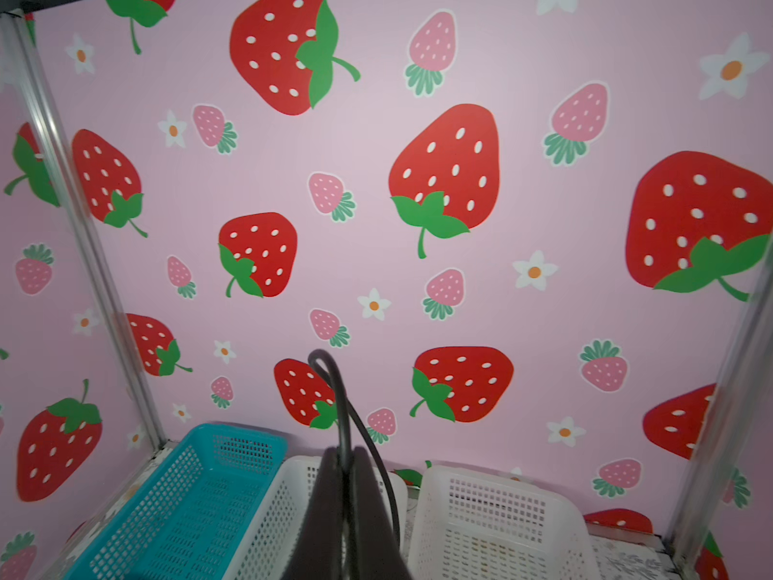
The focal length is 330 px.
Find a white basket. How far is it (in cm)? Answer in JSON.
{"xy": [495, 528], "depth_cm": 61.8}
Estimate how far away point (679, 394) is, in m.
0.53
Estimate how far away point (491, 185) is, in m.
0.50
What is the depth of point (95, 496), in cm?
77.9
